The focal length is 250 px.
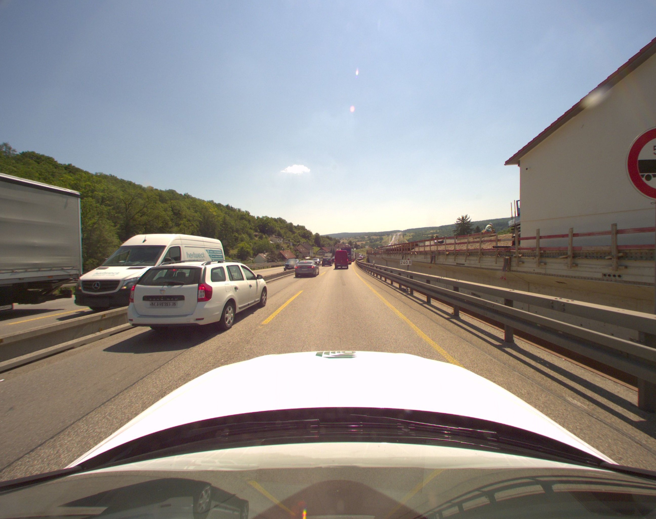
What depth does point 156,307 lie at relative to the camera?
166 inches

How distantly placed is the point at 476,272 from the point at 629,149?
17052 millimetres

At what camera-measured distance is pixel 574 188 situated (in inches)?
108

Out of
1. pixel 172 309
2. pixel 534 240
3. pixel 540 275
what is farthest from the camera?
pixel 534 240

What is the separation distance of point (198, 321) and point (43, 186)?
7705 millimetres

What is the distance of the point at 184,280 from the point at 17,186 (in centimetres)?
703

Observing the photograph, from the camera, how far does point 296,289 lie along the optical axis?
12768 millimetres

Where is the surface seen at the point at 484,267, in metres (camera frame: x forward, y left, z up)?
(15.73, -9.74, -0.59)

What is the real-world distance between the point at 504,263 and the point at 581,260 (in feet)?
13.7

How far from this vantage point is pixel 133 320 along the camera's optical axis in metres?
4.18

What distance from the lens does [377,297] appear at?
31.2ft

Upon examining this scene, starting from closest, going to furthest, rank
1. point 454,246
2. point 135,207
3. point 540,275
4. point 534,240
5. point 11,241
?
point 11,241 < point 540,275 < point 534,240 < point 454,246 < point 135,207

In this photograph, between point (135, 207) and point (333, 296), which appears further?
point (135, 207)

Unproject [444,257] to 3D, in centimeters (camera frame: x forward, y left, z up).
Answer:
(2144, -978, 4)

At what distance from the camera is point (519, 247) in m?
12.6

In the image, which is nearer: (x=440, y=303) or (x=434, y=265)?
(x=440, y=303)

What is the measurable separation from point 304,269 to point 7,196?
1512 centimetres

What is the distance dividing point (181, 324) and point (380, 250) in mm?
52742

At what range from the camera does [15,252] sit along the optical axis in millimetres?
6756

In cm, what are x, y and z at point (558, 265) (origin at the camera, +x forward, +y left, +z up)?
(1058, -973, -32)

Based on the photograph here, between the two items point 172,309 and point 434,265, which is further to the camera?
point 434,265

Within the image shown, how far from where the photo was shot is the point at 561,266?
10.5 meters

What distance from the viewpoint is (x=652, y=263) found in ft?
24.6
